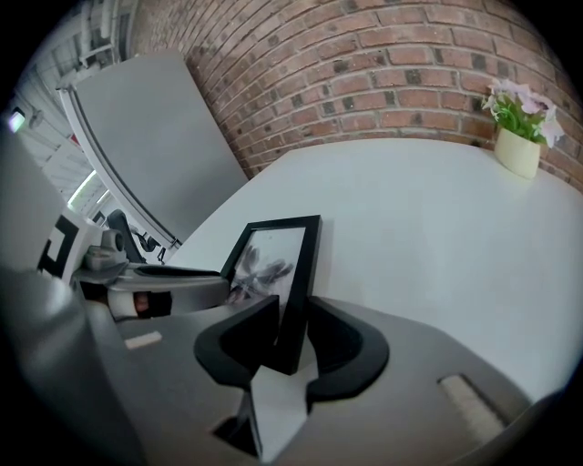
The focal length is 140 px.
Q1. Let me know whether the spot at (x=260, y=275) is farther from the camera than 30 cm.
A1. No

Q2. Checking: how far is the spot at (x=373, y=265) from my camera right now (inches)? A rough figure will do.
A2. That's 4 in.

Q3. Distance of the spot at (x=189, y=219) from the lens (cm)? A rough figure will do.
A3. 52 cm or so.

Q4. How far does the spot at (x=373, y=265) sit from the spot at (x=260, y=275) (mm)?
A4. That's roughly 110 mm.

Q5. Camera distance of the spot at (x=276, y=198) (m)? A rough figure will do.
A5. That's 0.26 m.

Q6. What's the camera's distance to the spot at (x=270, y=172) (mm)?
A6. Close to 391 mm.

